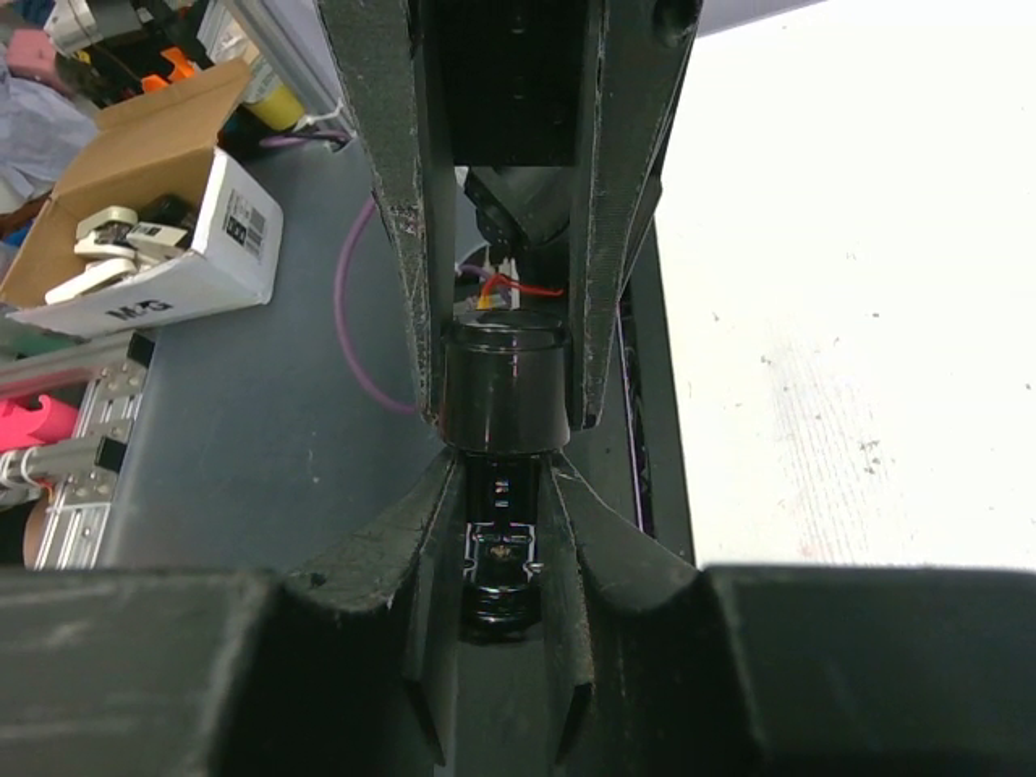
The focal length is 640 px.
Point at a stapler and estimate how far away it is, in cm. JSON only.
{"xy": [505, 397], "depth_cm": 12.2}
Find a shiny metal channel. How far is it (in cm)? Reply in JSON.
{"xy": [507, 559], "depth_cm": 12.8}
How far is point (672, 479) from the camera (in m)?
0.444
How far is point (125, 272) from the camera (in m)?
0.659
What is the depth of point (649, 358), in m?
0.490
